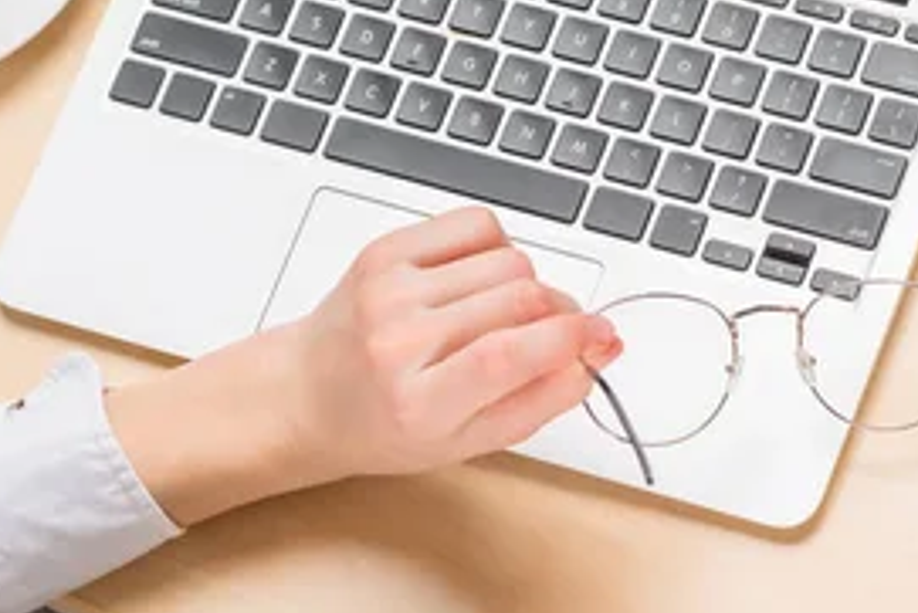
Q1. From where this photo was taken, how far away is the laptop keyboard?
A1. 1197 millimetres

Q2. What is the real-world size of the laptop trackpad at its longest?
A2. 107 millimetres

